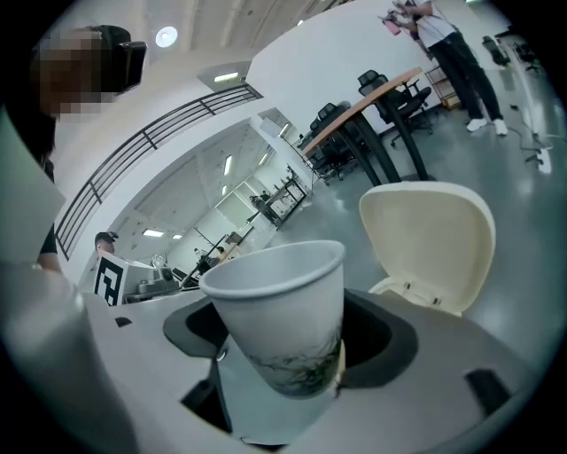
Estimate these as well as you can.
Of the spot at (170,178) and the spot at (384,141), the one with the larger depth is the spot at (170,178).
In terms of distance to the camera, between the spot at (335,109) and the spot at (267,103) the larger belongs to the spot at (267,103).
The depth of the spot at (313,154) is 251 centimeters.
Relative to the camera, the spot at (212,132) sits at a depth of 212 centimeters.
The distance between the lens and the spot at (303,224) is 195 centimeters.
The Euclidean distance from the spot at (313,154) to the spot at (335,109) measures 98 centimeters.
